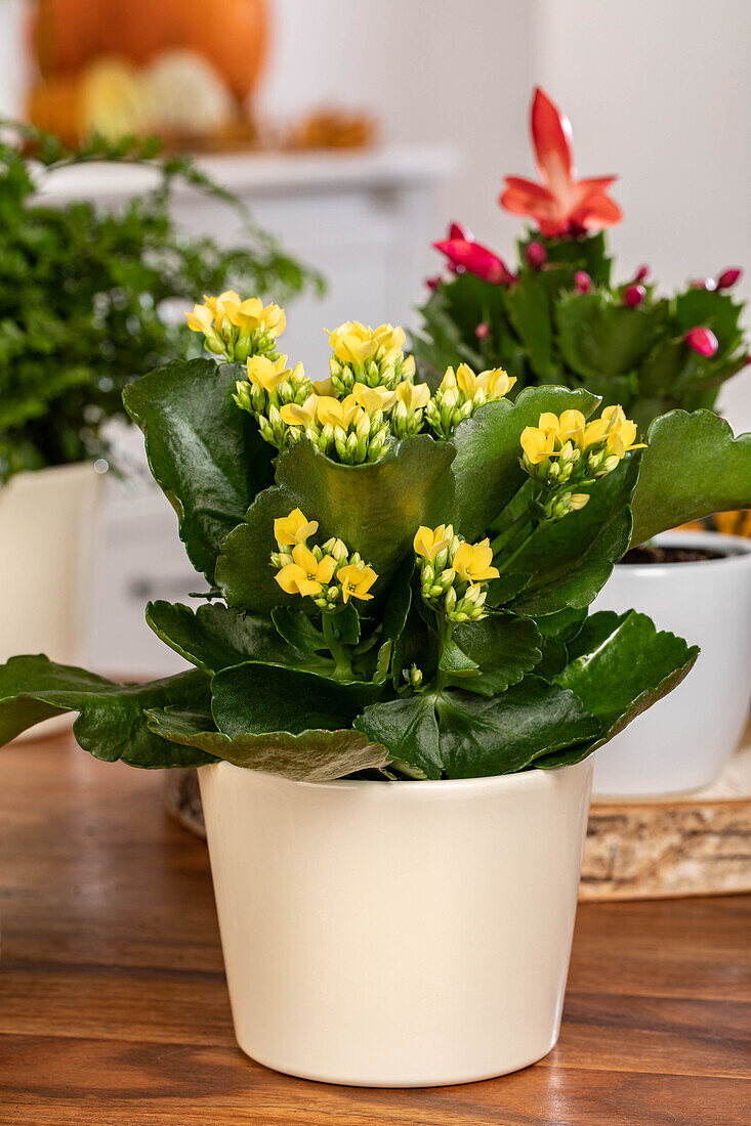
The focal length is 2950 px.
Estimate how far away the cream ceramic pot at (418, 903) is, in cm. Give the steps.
Opposite edges: (216, 908), (577, 908)
Actual size ≈ 11.7 cm
Size in the image = 577 − 216 = 361 px
Distance = focal length × actual size / size in the image = 2950 × 11.7 / 361 = 95.6 cm
